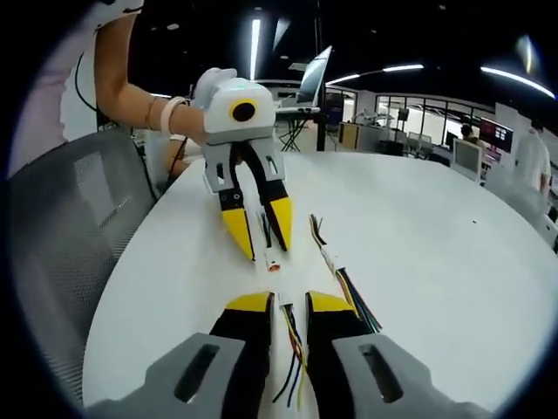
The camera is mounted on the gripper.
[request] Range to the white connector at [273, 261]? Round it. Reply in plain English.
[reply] The picture puts the white connector at [273, 261] at a depth of 17 cm.
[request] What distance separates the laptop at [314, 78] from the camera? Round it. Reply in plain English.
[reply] In this image, the depth of the laptop at [314, 78] is roughly 54 cm.
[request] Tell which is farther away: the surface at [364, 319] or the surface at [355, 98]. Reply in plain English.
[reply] Of the surface at [364, 319] and the surface at [355, 98], the camera is farther from the surface at [355, 98].
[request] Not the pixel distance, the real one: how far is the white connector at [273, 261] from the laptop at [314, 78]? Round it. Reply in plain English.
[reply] Taking depth into account, the white connector at [273, 261] and the laptop at [314, 78] are 66 cm apart.
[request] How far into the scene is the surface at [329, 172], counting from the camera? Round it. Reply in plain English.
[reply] The surface at [329, 172] appears at a camera distance of 42 cm.
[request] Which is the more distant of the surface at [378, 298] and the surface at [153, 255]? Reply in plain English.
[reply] Depth comparison of the surface at [378, 298] and the surface at [153, 255]: the farther is the surface at [153, 255].
